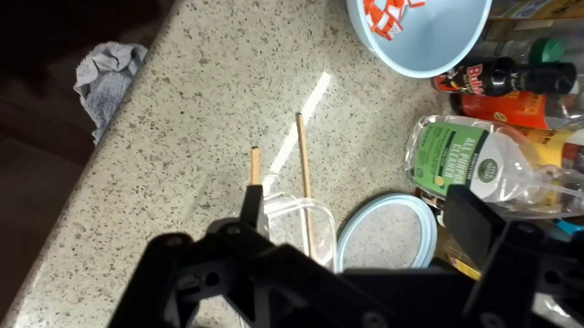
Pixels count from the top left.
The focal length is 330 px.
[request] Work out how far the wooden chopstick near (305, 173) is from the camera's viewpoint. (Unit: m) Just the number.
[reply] 0.422
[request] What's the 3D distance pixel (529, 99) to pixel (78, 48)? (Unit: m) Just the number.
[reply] 1.123
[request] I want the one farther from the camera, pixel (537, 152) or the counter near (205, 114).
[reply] pixel (537, 152)
